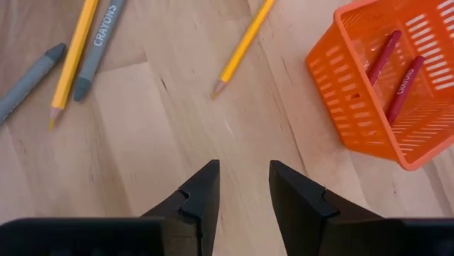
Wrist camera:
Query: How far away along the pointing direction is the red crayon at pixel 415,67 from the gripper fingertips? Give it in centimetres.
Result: 13.5 centimetres.
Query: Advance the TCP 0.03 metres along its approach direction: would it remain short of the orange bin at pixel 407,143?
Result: Yep.
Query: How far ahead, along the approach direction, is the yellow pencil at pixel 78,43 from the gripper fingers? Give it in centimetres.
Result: 6.5 centimetres.
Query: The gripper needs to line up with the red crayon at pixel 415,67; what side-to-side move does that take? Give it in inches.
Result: 6.9 inches right.
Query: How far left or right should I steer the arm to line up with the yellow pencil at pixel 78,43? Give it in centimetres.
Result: 10.8 centimetres left.
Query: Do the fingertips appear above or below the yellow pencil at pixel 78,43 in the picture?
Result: Below.
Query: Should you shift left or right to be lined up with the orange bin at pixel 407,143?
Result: Right.
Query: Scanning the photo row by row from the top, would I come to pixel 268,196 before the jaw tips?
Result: Nope.
